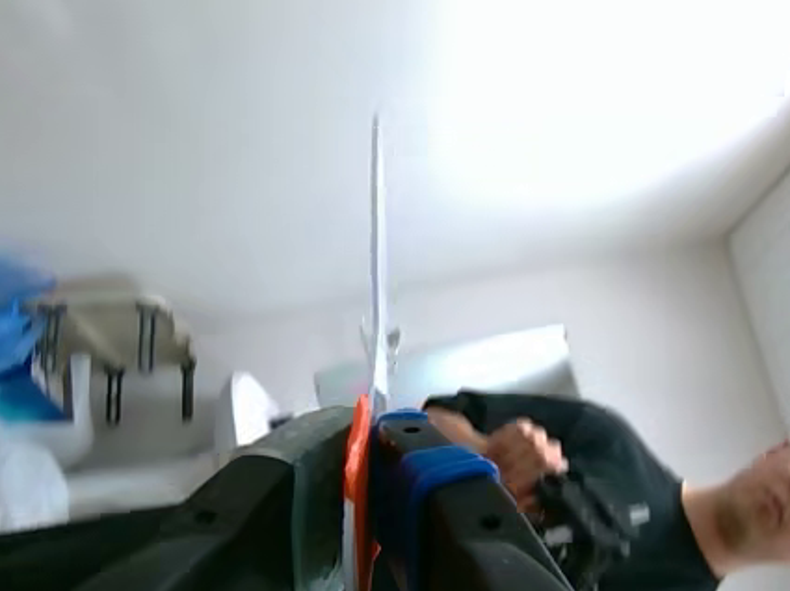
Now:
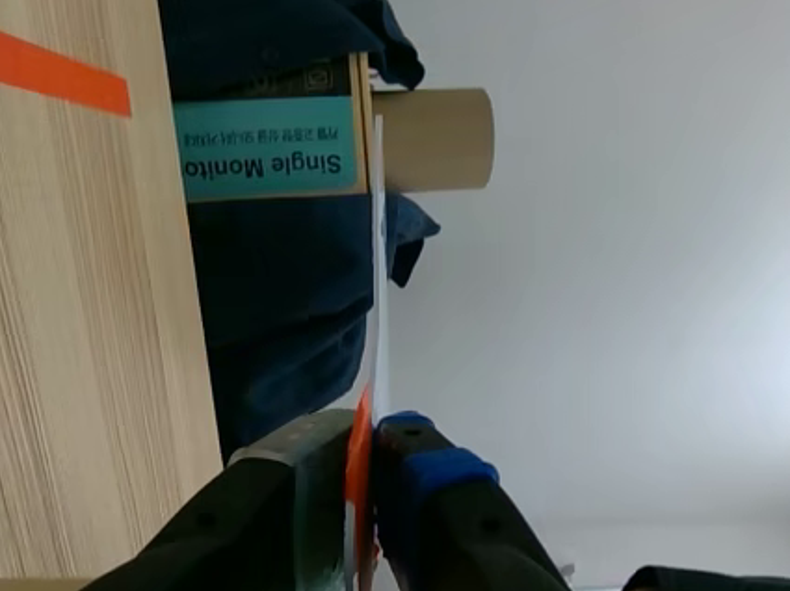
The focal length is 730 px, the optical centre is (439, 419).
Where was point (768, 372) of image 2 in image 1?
[546, 90]
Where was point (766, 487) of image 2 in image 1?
[571, 226]
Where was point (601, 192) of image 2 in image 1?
out of view
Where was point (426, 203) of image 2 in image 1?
out of view
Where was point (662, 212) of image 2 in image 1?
out of view
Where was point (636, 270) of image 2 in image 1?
out of view
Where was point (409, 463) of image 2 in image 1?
on the gripper
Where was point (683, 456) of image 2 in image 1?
[481, 200]
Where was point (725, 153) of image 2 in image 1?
out of view
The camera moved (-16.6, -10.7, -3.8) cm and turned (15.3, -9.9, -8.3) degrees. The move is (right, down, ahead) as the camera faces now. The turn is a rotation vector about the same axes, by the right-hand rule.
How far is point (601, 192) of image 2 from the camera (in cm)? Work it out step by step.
In image 1: out of view, so can't triangulate
Depth ~ 114.0 cm
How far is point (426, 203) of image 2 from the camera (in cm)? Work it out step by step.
In image 1: out of view, so can't triangulate
Depth ~ 117.5 cm
